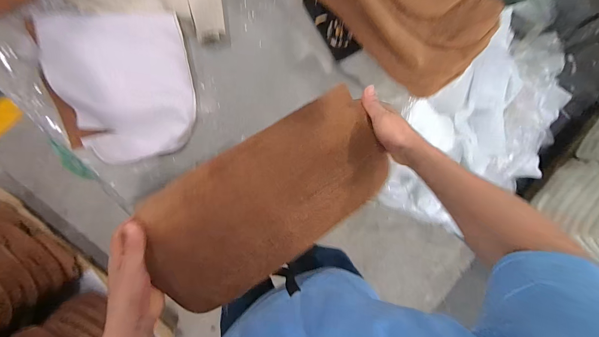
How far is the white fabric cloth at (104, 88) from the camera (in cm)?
54.7
